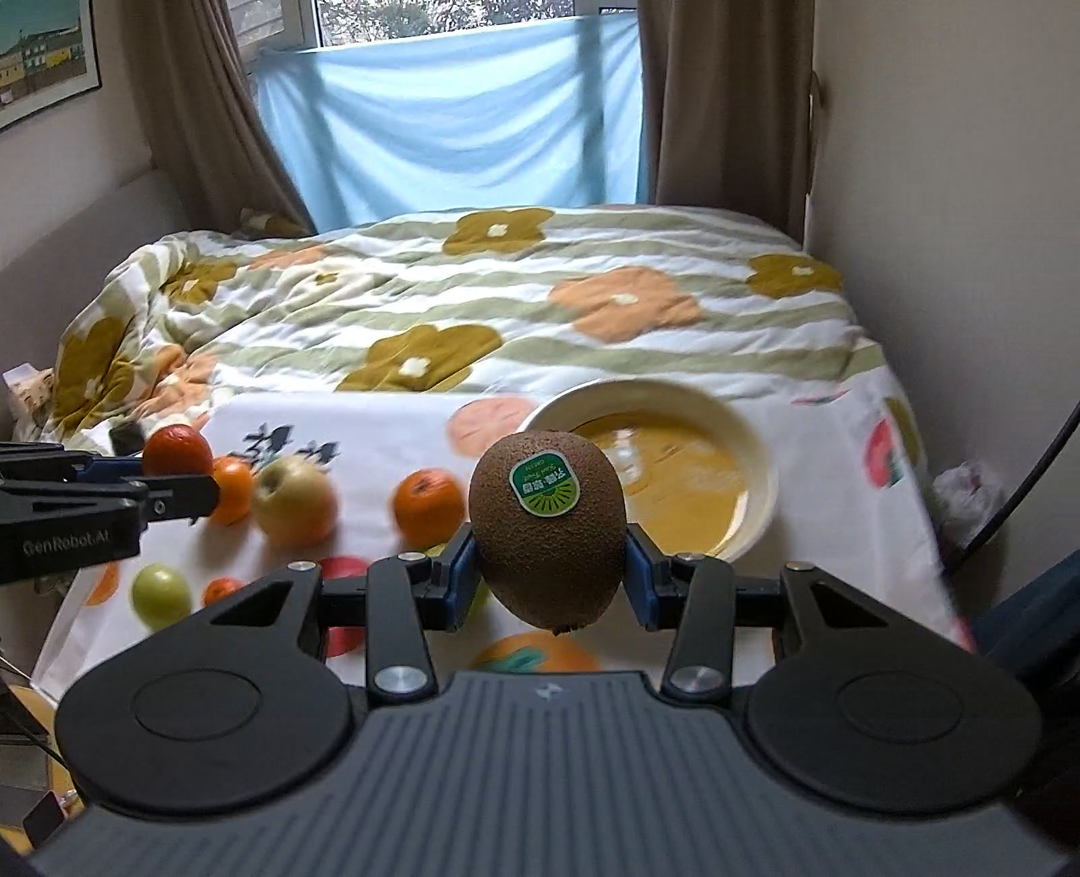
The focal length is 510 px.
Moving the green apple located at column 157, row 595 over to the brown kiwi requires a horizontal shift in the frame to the right.
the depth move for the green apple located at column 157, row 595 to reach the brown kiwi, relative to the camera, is closer
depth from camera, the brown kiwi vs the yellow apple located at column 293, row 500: closer
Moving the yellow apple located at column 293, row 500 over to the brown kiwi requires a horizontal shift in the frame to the right.
